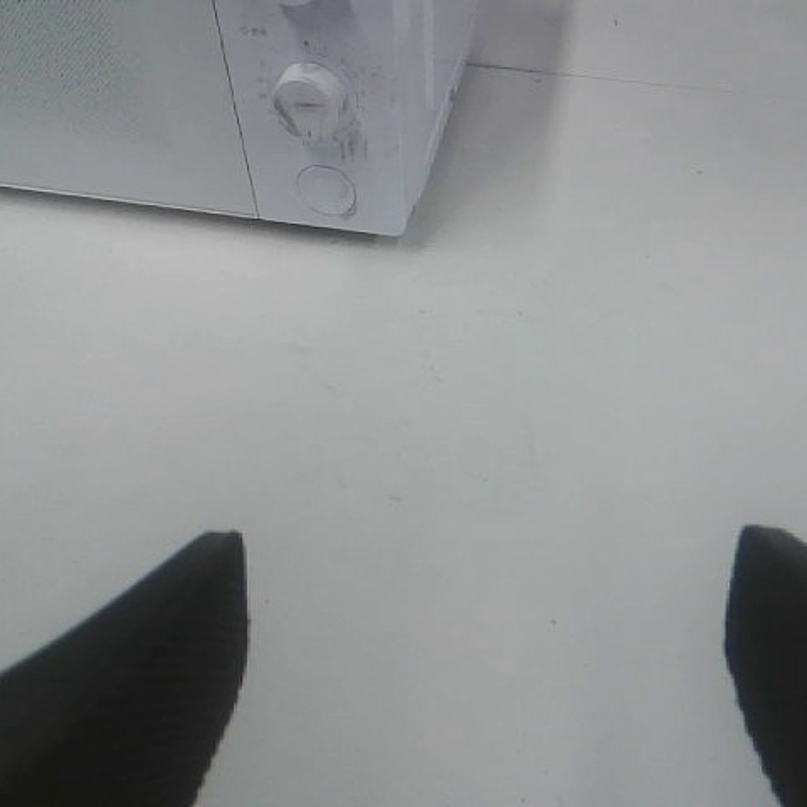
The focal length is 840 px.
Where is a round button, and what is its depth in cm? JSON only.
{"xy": [327, 189], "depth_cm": 50.1}
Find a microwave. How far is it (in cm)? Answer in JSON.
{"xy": [274, 110], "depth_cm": 44.6}
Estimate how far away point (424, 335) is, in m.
0.488
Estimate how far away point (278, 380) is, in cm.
46.2
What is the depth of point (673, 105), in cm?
66.1
